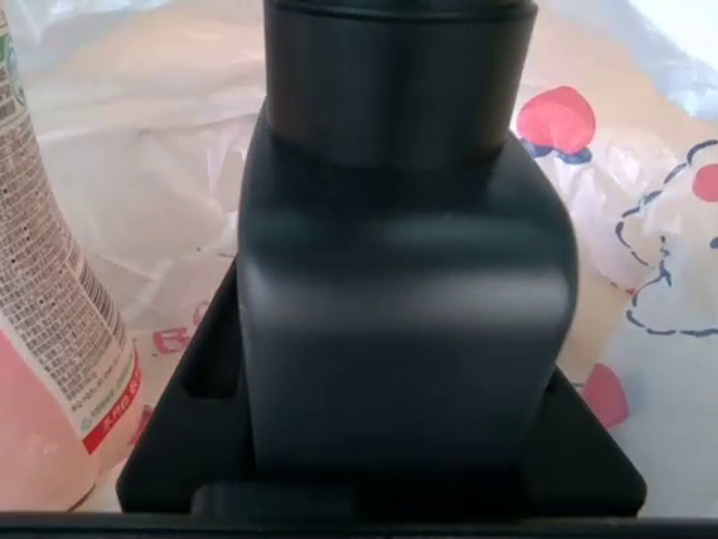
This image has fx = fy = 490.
For this image, determine the depth of the point at (x=621, y=235).
approximately 16.9 cm

Is the point at (x=628, y=343) nearer than 20 cm to the camera or not? Reply YES or NO.
YES

What's the distance from my viewpoint to the point at (x=643, y=213)?
approximately 16.6 cm

How far is the point at (x=660, y=48) from where the picture was taken?
approximately 13.7 cm

How far does the camera sit from the point at (x=36, y=431)?
approximately 11.8 cm

For this image, determine the depth of the point at (x=617, y=89).
approximately 15.5 cm

please estimate depth for the point at (x=588, y=24)
approximately 14.3 cm

